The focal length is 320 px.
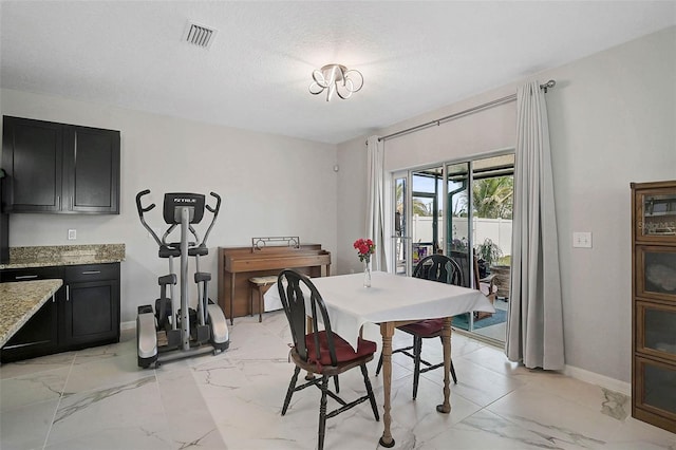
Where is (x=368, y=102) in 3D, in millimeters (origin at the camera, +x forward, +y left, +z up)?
(3709, -346, 1403)

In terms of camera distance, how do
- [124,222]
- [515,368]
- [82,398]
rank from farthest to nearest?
[124,222] → [515,368] → [82,398]

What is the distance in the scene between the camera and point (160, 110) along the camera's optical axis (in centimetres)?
395

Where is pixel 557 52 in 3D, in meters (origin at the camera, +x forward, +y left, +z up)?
(2.58, -1.76, 1.38)

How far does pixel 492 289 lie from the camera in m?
3.74

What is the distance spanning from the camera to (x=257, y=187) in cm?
482

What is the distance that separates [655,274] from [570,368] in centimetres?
108

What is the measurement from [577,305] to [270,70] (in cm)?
332

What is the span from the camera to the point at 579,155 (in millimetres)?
2674

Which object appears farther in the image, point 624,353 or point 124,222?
point 124,222

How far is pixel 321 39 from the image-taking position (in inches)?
95.6

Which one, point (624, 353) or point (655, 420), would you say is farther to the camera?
point (624, 353)

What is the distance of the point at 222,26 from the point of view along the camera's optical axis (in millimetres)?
2268

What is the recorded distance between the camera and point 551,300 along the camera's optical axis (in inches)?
107

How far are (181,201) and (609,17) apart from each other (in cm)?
364

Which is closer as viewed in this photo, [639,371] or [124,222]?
[639,371]

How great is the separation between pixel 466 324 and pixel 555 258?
55.8 inches

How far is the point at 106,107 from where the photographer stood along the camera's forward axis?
3.78 meters

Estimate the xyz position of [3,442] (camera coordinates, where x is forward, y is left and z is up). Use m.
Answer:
(1.88, 1.95, -1.27)

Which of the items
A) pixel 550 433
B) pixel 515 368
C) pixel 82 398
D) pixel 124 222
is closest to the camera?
pixel 550 433

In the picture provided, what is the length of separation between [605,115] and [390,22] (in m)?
1.85

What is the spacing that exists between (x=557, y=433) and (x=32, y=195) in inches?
190

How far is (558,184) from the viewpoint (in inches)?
110
